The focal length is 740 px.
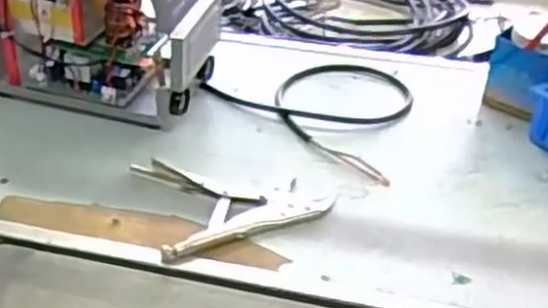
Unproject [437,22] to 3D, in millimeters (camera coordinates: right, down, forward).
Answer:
(291, -235, 1379)

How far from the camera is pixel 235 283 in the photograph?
0.732m

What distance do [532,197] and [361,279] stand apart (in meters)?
0.255

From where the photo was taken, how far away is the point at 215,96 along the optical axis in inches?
39.56

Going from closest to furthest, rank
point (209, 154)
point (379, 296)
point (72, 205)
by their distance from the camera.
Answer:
1. point (379, 296)
2. point (72, 205)
3. point (209, 154)

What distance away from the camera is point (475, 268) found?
30.32 inches

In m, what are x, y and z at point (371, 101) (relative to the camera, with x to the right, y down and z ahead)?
(0.130, -0.071, 1.028)

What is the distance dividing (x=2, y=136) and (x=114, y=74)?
0.163 meters

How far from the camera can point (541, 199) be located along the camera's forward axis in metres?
0.871

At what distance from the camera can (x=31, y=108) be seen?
0.967 meters

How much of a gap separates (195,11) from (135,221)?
0.275 metres

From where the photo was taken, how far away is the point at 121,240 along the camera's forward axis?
759mm

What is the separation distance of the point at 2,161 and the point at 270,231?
0.338 m

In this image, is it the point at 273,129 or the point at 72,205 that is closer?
the point at 72,205

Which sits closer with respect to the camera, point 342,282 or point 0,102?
point 342,282

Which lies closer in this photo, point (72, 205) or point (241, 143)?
point (72, 205)

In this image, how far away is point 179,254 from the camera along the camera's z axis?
73.7 cm

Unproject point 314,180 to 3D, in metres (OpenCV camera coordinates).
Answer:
(0.046, 0.031, 0.867)

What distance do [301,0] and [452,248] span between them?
75.6 cm

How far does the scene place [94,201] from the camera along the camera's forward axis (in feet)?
2.659

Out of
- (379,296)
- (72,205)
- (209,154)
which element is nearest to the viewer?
(379,296)

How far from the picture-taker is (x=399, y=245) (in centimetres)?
78.7

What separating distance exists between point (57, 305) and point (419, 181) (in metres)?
0.441
